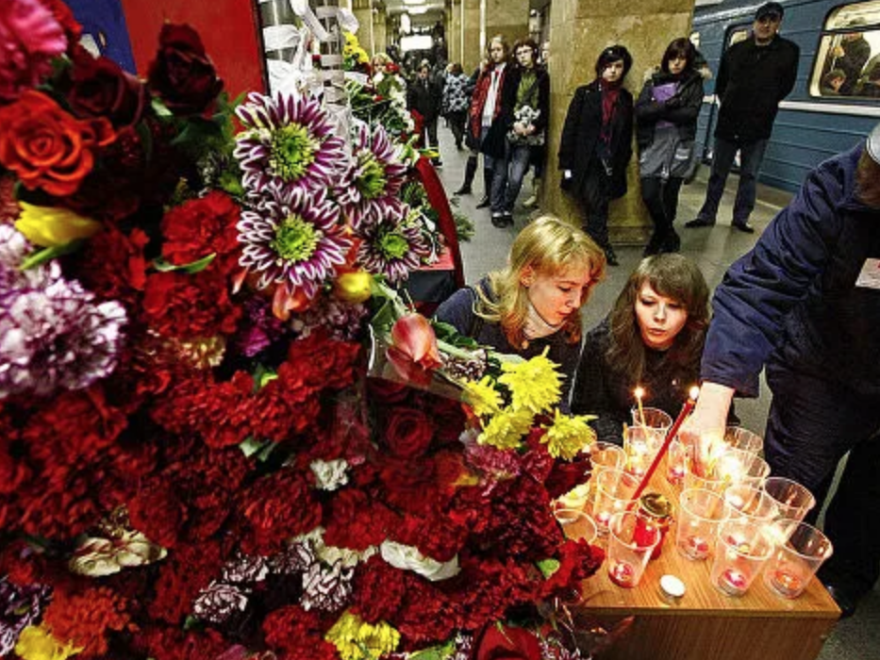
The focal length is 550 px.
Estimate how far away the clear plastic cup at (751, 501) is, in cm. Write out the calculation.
Opposite edges: (724, 500), (777, 504)
Actual size ≈ 13.0 cm
Size in the image = √((777 − 724)² + (504 − 500)²) = 53 px
Distance from the camera = focal length × actual size / size in the image = 550 × 13.0 / 53 = 134.9 cm
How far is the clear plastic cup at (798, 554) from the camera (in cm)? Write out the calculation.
Opposite edges: (790, 519), (790, 599)
Actual size ≈ 17.8 cm
Size in the image = 599 − 519 = 80 px
Distance from the camera = focal length × actual size / size in the image = 550 × 17.8 / 80 = 122.4 cm
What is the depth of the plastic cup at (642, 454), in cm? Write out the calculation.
Opposite edges: (639, 425), (639, 476)
Actual size ≈ 14.3 cm
Size in the image = 476 − 425 = 51 px
Distance from the camera = focal length × actual size / size in the image = 550 × 14.3 / 51 = 154.2 cm
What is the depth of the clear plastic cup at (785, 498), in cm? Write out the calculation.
Opposite edges: (764, 481), (809, 513)
Actual size ≈ 14.1 cm
Size in the image = √((809 − 764)² + (513 − 481)²) = 55 px
Distance from the camera = focal length × actual size / size in the image = 550 × 14.1 / 55 = 141.0 cm
